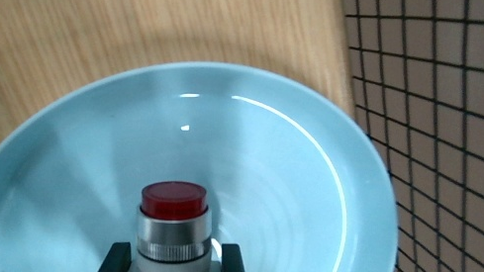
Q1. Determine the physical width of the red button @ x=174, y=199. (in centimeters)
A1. Approx. 2.2 cm

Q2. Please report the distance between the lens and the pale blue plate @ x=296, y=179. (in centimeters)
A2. Approx. 16.5 cm

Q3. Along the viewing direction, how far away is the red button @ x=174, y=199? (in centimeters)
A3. Approx. 13.1 cm

